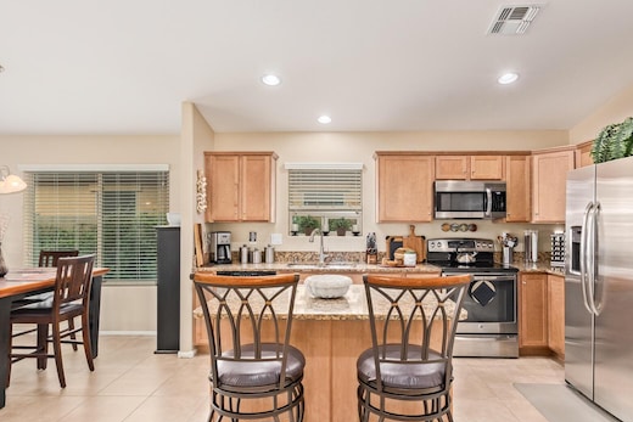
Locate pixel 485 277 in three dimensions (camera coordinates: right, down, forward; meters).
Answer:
(1.78, 0.71, 4.07)

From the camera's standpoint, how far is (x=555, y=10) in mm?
2826

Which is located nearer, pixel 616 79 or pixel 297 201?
pixel 616 79

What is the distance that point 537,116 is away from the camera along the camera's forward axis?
14.7 feet

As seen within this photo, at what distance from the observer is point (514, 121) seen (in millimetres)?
4621

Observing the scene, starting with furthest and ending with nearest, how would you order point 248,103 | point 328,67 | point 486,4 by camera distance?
point 248,103
point 328,67
point 486,4

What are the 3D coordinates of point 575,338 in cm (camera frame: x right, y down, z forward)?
(213, 105, 314)

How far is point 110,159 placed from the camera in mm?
5204

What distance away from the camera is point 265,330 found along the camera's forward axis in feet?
7.57

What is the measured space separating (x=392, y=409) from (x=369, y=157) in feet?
11.0

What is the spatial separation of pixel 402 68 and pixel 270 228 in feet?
8.25

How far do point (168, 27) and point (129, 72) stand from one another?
91 cm

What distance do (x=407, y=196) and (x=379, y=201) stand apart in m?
0.34

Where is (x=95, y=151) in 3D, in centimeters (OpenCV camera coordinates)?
(-283, -76, 521)

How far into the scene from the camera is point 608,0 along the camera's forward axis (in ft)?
8.96

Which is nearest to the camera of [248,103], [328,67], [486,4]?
[486,4]

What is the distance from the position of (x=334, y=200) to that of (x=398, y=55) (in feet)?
6.79

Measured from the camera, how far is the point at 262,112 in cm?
455

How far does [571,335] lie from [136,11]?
4250 millimetres

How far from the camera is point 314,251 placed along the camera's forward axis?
199 inches

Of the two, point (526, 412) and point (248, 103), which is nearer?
point (526, 412)

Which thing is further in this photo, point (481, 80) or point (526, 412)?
point (481, 80)

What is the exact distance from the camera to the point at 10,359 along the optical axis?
3169 millimetres
